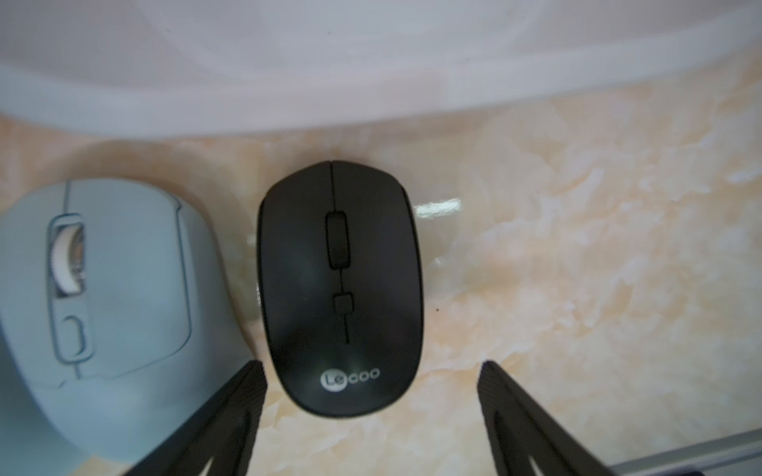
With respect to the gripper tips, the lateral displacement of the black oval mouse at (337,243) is 1.3 centimetres to the left.
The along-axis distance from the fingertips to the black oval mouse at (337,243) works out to 1.3 centimetres.
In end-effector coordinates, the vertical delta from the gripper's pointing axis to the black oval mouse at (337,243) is 4.5 centimetres up.
